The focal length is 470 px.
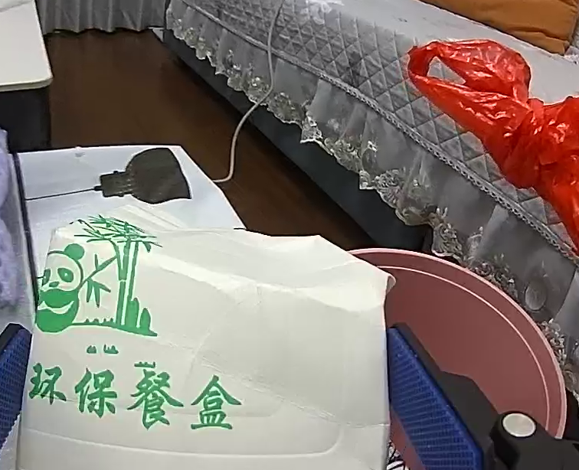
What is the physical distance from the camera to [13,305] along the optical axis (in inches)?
9.29

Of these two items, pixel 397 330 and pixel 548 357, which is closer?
pixel 397 330

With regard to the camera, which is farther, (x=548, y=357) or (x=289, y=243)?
(x=548, y=357)

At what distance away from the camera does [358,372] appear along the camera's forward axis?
0.107m

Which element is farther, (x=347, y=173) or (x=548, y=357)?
(x=347, y=173)

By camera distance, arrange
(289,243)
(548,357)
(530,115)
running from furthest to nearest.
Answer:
(548,357)
(530,115)
(289,243)

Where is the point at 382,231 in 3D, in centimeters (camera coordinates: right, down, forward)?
(16.2, -0.5, 80.8)

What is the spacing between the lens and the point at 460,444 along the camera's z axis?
0.253 ft

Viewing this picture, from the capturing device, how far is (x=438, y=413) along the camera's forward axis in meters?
0.087

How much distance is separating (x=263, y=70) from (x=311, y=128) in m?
0.251

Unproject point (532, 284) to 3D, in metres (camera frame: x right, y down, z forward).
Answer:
(0.323, 0.069, 0.562)

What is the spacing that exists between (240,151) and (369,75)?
0.465 metres

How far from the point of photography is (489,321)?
1.350 feet

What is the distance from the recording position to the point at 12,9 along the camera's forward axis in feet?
1.534

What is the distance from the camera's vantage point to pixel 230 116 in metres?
1.289

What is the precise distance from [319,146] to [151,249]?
2.723ft

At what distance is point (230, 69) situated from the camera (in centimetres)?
117.7

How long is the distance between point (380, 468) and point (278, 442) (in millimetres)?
26

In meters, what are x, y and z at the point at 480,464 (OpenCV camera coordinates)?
(0.035, 0.040, 0.071)

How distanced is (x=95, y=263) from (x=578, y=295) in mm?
553

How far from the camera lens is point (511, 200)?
1.841 feet

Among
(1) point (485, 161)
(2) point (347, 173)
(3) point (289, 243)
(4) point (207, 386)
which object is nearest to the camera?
(4) point (207, 386)

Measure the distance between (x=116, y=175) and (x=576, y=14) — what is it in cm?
113.4
